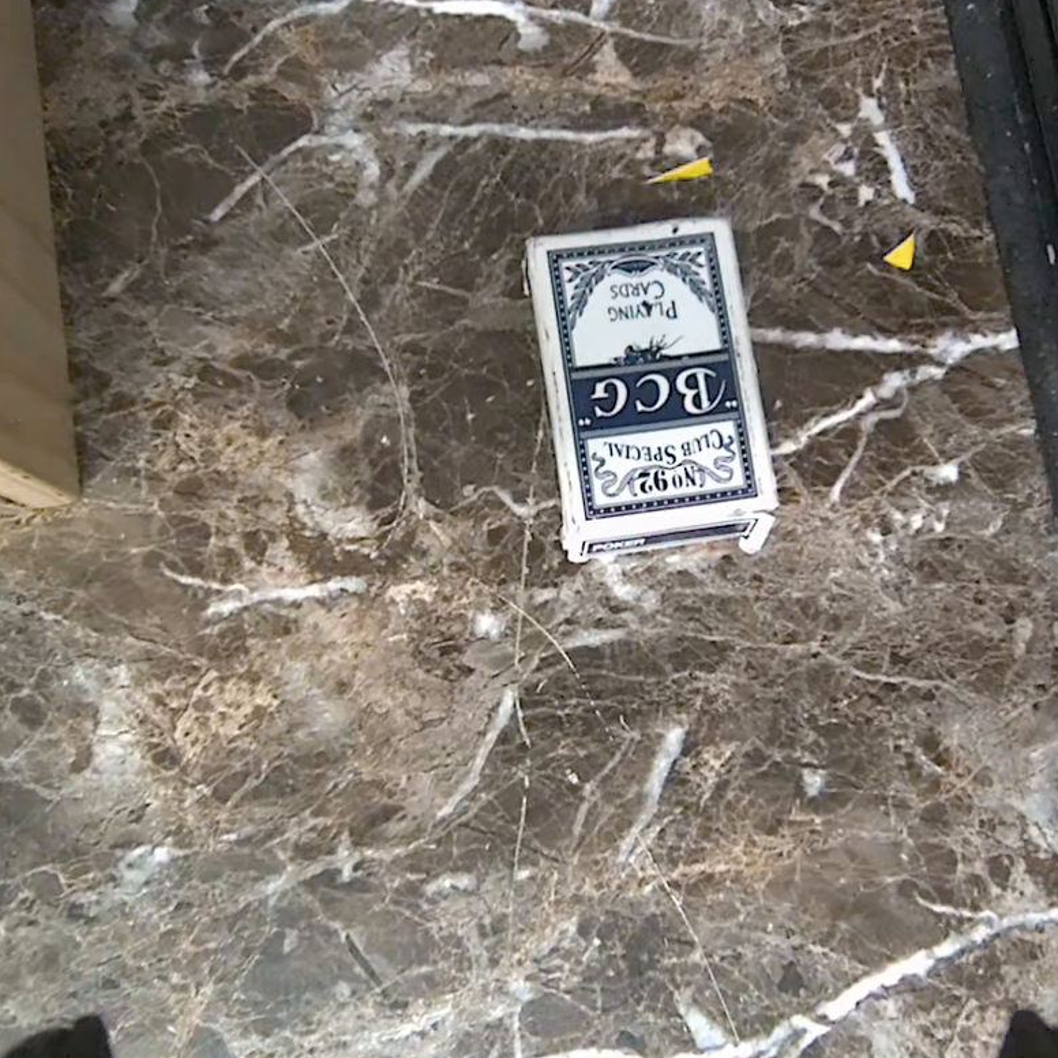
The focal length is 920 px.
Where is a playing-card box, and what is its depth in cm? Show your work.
Pixel: (641, 295)
Edges: (630, 227), (673, 544)
Apparent size = √((673 − 630)² + (544 − 227)²) = 320 px
Real size ≈ 9.4 cm
Distance = focal length × real size / apparent size = 920 × 9.4 / 320 = 27.0 cm
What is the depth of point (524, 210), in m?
0.31
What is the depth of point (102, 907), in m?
0.27
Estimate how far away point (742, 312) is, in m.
0.29
